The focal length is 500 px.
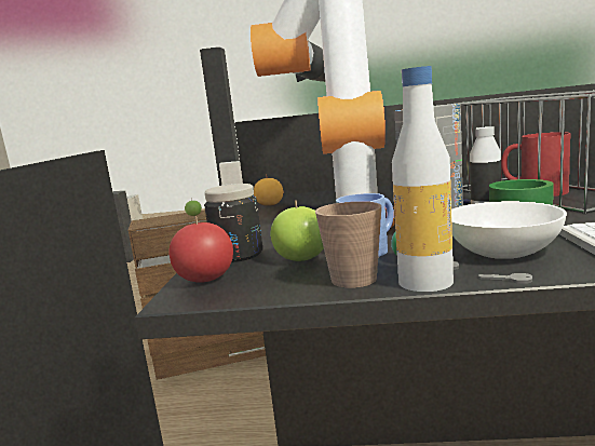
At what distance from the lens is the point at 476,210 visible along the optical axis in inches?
27.08

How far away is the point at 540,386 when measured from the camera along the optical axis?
1.335 m

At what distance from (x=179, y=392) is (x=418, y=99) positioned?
5.250ft

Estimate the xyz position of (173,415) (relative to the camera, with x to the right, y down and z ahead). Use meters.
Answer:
(-0.421, 0.651, 1.669)

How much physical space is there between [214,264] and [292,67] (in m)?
0.442

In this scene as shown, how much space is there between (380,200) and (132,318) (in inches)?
35.71

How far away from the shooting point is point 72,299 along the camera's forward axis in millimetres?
1048

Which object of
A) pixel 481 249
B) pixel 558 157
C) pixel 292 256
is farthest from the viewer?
pixel 558 157

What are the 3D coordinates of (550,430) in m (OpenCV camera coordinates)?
(0.702, 0.576, 1.364)

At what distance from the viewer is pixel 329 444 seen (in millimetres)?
1428

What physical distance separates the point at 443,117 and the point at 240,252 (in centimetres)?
34.6

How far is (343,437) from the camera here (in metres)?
1.419

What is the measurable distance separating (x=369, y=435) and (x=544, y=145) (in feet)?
3.094

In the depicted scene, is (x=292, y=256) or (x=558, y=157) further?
(x=558, y=157)

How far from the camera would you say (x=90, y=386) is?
42.63 inches

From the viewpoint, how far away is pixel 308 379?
1384mm

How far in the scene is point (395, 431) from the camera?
1.402m

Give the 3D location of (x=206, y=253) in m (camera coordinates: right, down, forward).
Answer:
(-0.110, 0.037, 0.604)

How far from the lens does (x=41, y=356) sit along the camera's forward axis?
3.039 ft

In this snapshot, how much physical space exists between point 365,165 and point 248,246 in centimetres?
22.4

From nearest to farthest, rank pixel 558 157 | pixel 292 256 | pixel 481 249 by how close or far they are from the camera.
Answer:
1. pixel 481 249
2. pixel 292 256
3. pixel 558 157
